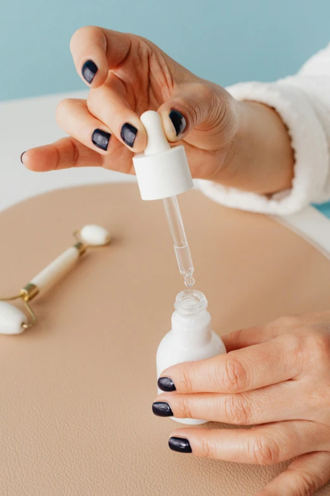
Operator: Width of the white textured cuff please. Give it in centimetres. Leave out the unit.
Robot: 9.8
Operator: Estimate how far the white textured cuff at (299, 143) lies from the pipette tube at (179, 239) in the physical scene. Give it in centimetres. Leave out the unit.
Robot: 18.7
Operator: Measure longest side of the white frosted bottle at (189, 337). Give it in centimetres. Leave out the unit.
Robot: 6.8
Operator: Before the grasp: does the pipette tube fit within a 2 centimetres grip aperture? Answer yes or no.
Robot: yes
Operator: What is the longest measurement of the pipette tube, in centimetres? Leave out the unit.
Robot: 5.0
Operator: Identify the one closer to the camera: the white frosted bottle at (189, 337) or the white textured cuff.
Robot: white frosted bottle
